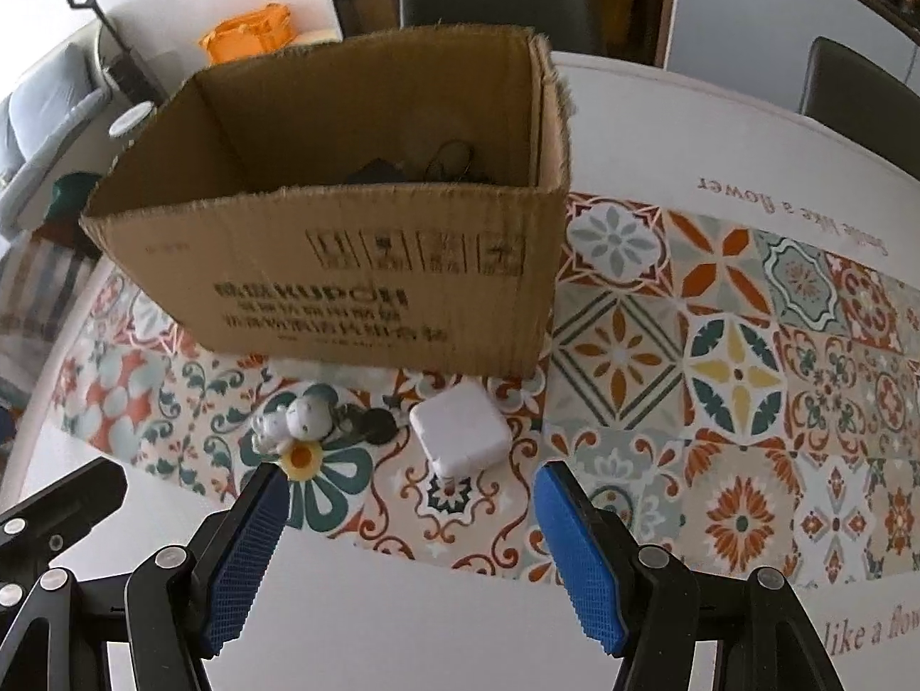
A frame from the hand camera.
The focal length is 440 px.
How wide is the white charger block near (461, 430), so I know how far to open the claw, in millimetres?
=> About 43mm.
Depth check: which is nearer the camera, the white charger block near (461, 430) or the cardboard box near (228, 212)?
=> The cardboard box is closest.
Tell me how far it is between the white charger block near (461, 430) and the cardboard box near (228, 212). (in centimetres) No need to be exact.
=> My estimate is 15cm.
